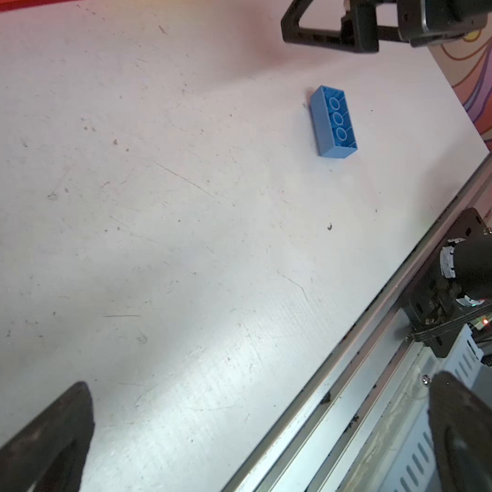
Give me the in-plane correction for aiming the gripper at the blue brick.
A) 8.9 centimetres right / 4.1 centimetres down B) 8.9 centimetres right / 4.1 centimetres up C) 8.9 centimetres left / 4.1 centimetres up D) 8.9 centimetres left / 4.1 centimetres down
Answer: B
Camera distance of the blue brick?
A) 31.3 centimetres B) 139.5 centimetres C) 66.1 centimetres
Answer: A
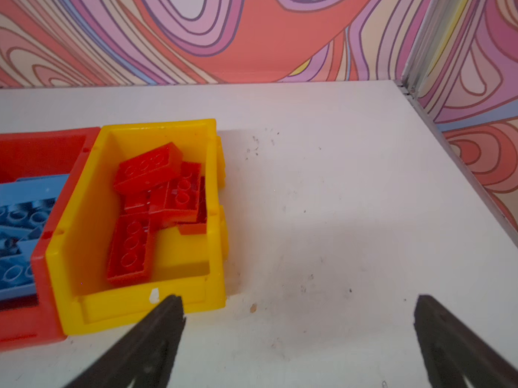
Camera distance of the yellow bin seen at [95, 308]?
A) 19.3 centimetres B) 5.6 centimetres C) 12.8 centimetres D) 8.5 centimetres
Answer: A
